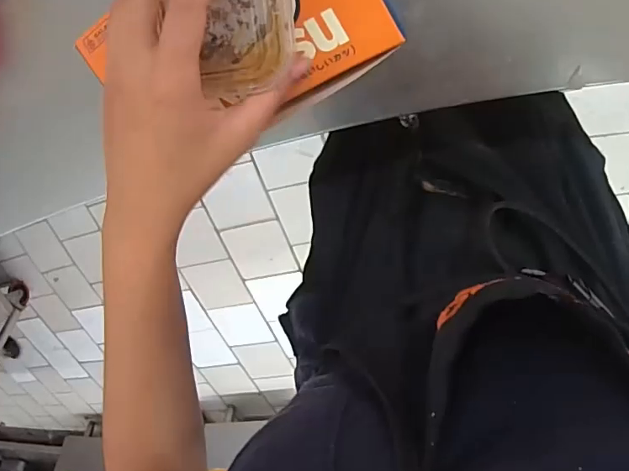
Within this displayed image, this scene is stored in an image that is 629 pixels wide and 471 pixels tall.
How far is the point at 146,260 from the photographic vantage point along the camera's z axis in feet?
0.884

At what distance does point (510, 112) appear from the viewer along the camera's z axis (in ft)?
1.656

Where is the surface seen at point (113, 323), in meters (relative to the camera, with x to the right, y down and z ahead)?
(-0.122, 0.049, 0.292)

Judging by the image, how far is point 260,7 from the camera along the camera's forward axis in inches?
8.88

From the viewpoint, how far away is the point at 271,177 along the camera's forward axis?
143.4 centimetres

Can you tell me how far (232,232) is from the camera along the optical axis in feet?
5.150

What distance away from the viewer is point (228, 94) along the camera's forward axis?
255 millimetres

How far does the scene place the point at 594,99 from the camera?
3.779 feet

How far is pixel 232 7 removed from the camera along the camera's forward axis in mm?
226

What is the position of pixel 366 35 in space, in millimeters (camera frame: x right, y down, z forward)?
(24, -109, 266)

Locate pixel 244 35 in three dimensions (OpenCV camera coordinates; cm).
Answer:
(-3.7, -9.5, 23.4)

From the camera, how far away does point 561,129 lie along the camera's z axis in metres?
0.487
